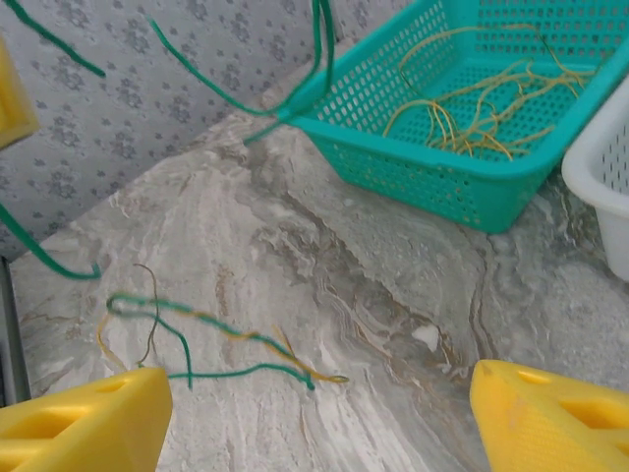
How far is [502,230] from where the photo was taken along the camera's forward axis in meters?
0.323

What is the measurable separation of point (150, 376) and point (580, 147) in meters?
0.257

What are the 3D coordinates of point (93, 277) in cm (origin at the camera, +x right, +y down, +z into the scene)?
(-27.4, 5.1, 47.0)

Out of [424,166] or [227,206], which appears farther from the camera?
[227,206]

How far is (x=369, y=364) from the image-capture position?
288mm

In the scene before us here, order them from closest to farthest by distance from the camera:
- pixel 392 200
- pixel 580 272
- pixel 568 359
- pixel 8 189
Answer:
1. pixel 568 359
2. pixel 580 272
3. pixel 392 200
4. pixel 8 189

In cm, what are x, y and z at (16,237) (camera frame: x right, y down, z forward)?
(-47.9, 0.2, 60.7)

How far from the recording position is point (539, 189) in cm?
35.0

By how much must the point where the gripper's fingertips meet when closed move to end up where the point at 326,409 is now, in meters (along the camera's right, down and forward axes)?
(0.007, 0.089, 0.182)

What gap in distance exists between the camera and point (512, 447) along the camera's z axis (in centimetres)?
7.6

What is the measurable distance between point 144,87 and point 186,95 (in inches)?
2.80

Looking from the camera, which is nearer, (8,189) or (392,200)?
(392,200)

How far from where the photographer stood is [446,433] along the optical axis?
0.242 metres

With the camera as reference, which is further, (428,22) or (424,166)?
(428,22)

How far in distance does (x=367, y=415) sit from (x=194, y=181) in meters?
0.412

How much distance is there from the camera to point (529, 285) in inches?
11.47

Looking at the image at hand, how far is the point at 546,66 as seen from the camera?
0.466 metres

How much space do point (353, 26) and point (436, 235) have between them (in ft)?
1.894

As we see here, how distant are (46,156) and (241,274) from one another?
42.1 centimetres

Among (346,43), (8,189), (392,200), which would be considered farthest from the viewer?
(346,43)

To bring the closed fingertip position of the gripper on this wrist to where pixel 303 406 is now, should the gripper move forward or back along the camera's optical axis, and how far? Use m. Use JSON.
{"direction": "forward", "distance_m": 0.189}

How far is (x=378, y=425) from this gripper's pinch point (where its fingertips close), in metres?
0.192

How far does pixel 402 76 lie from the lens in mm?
476

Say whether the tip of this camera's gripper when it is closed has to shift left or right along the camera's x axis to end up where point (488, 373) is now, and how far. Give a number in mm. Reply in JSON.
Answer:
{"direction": "right", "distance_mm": 38}

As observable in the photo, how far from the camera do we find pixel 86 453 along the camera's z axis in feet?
0.206

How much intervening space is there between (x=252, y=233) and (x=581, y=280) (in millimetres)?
311

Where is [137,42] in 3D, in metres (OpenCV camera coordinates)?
(-0.281, -0.304, 0.598)
